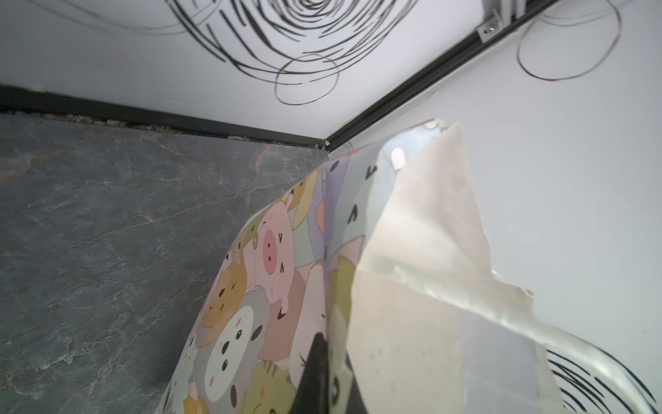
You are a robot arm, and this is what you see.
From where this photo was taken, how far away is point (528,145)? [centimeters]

41.7 cm

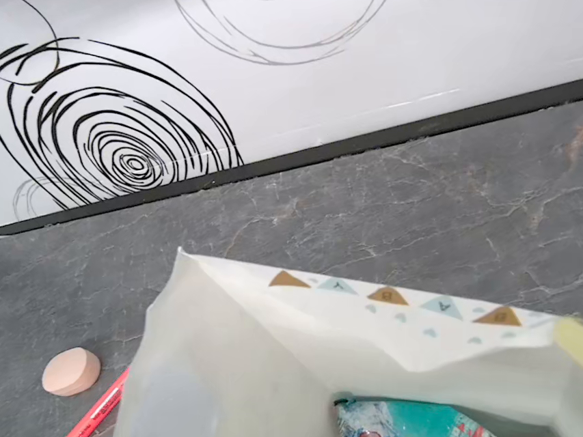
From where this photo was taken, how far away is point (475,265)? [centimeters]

37.8 cm

